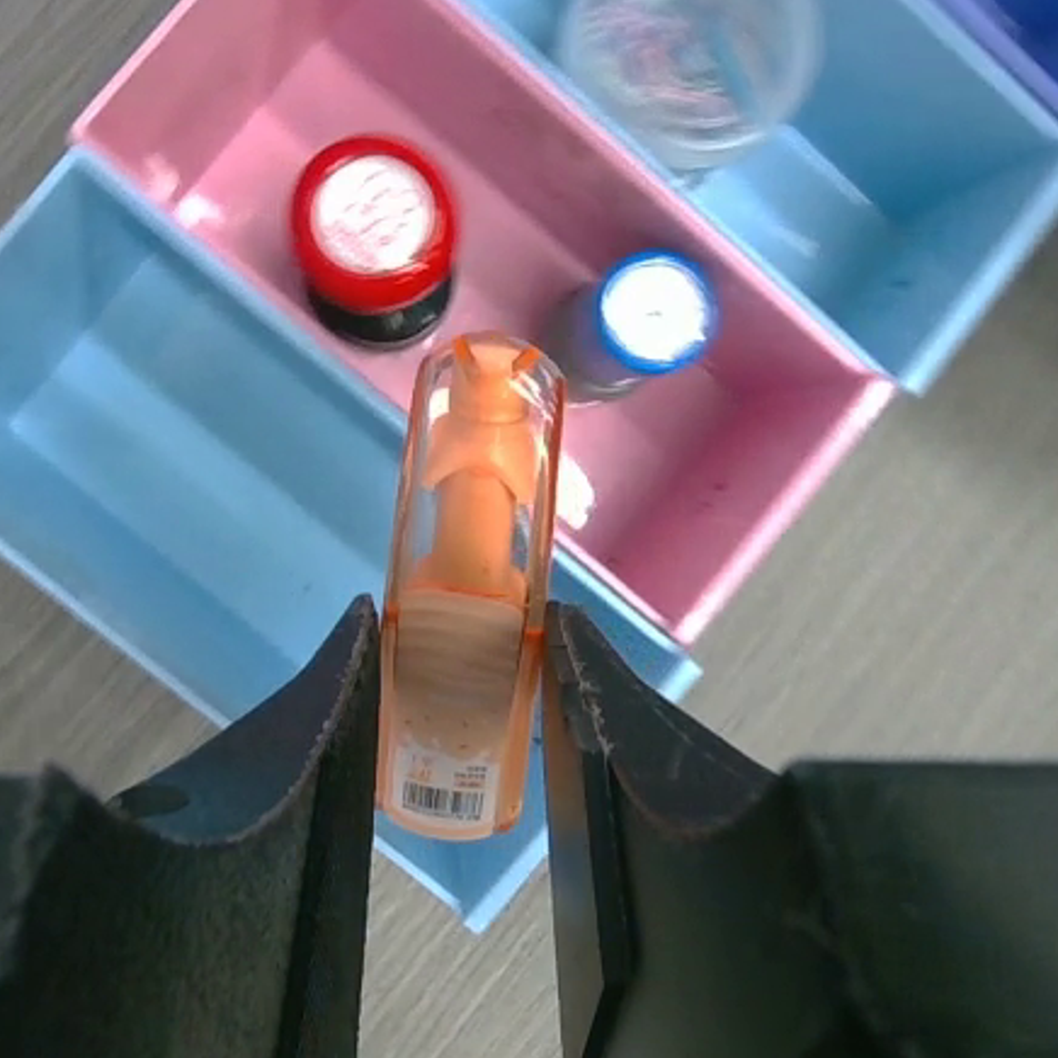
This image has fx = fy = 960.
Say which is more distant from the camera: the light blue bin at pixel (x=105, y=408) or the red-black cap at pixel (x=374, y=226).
the light blue bin
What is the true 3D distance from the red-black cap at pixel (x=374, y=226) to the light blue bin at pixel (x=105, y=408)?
10.9 centimeters
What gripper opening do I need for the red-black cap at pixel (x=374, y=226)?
3.3 centimeters
